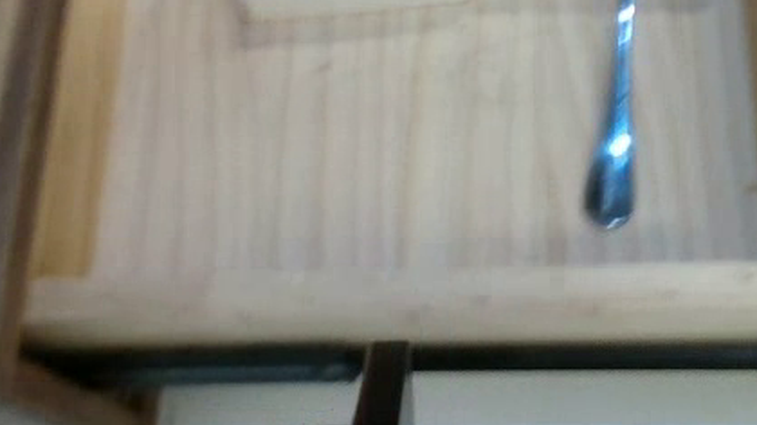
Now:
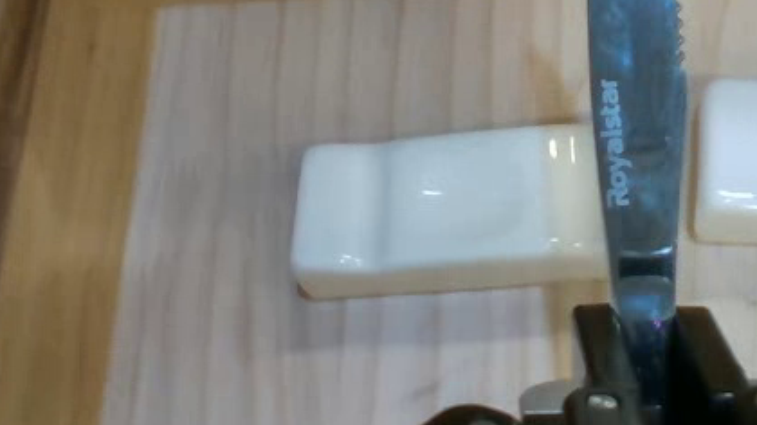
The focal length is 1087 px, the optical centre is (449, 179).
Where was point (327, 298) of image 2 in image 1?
[259, 21]
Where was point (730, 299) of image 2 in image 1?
[502, 13]
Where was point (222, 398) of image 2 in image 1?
[192, 80]
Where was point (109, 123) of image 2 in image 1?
out of view
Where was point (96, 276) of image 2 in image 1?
[107, 16]
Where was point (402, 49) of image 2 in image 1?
out of view
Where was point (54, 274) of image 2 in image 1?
[79, 15]
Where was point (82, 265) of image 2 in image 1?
[97, 10]
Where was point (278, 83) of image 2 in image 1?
out of view
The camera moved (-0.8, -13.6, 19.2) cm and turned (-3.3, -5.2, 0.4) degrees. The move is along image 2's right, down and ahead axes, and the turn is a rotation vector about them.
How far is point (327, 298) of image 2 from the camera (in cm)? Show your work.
Match in image 1: (259, 21)
Lens distortion: small
With the camera's turn undone = (259, 21) rotated by (3.3, 5.2, -0.4) degrees = (357, -40)
Shift in y = -40 − 298 = -338 px
Pixels from centre = -40 − 179 = -219 px
Depth = (focal length × move down − pixels from centre × move ahead) / shift = (1087 × (-13.6) − (-219) × 19.2) / (-338) = (-14783.2 − (-4204.8)) / (-338) = -10578.4 / (-338) = 31.3 cm
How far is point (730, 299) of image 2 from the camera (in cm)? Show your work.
Match in image 1: (502, 13)
Lens distortion: small
With the camera's turn undone = (502, 13) rotated by (3.3, 5.2, -0.4) degrees = (601, -54)
Shift in y = -54 − 299 = -353 px
Pixels from centre = -54 − 179 = -233 px
Depth = (focal length × move down − pixels from centre × move ahead) / shift = (1087 × (-13.6) − (-233) × 19.2) / (-353) = (-14783.2 − (-4473.6)) / (-353) = -10309.6 / (-353) = 29.2 cm
